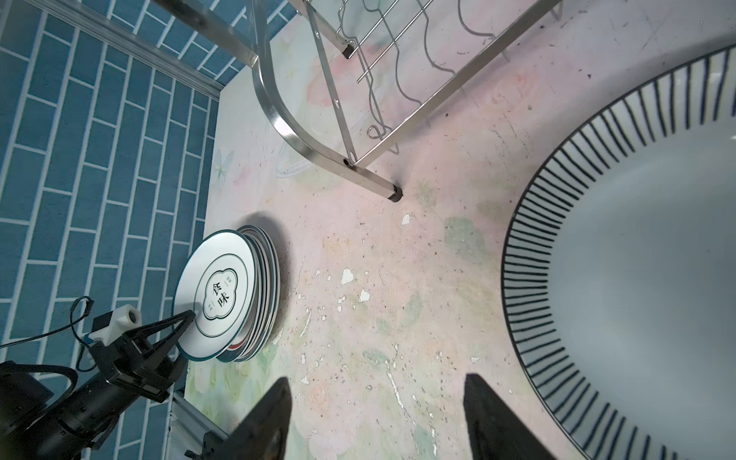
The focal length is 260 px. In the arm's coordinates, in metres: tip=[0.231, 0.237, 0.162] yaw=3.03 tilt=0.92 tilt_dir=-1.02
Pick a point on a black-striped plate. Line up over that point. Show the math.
Black-striped plate: at (637, 279)
Going straight down, the gripper lands at: (491, 339)
Offset right in the picture ≈ 0.090 m
Offset up in the picture ≈ 0.041 m
Picture right, in the arm's axes = (cos(yaw), sin(yaw)) = (cos(3.03), sin(3.03)) = (-0.994, 0.111)
Picture up, in the arm's axes = (-sin(yaw), cos(yaw)) = (-0.111, -0.994)
Move = offset right * picture right + offset up * picture up = 0.090 * (-0.994, 0.111) + 0.041 * (-0.111, -0.994) = (-0.094, -0.031) m
New position = tip + move = (0.231, 0.237) + (-0.094, -0.031) = (0.137, 0.206) m
Distance to move = sqrt((-0.094)^2 + (-0.031)^2) = 0.099 m
Lined up before the move (within 0.02 m)? 0.099 >= 0.02, so no
